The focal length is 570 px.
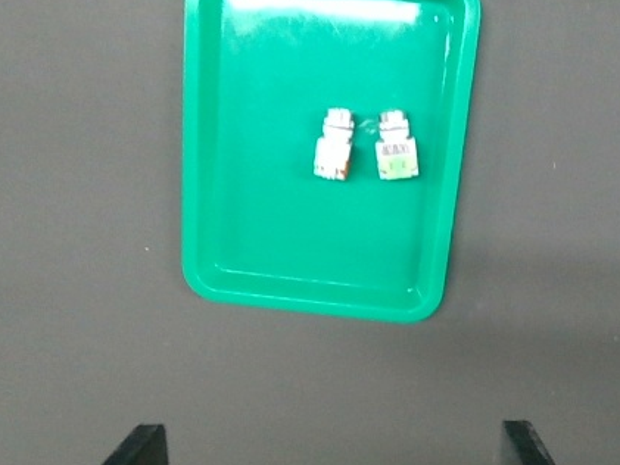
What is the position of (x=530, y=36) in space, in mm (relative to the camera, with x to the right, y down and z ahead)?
(204, -182, 511)

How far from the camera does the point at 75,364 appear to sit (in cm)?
67.9

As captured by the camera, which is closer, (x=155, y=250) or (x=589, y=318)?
(x=589, y=318)

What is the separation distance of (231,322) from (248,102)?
9.28 inches

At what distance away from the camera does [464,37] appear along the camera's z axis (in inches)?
19.44

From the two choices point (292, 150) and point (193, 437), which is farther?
point (193, 437)

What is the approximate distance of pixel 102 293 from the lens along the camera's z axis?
0.650 metres

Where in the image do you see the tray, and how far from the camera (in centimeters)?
(236,239), 60.8 centimeters

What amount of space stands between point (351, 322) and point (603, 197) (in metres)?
0.287

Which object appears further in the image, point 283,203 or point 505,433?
point 283,203

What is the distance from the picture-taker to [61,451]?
713 mm

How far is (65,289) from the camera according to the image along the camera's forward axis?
65.6cm

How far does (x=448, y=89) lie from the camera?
520mm

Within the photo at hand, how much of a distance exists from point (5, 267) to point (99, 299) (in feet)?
0.357

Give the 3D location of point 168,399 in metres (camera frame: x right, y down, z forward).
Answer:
(-0.161, 0.192, 0.670)

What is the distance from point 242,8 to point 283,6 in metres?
0.039

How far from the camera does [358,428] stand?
2.100 ft

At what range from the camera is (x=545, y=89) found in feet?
1.704
